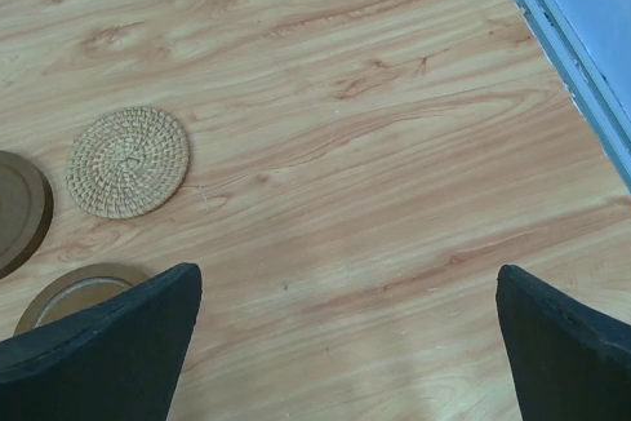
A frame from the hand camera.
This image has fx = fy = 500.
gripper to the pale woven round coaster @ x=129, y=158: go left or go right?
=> left
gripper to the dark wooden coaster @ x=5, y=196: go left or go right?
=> left
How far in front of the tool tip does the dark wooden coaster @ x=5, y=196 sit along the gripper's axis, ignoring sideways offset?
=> Looks like 6.8 in.
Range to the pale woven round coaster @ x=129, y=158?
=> The pale woven round coaster @ x=129, y=158 sits about 15.5 in away.
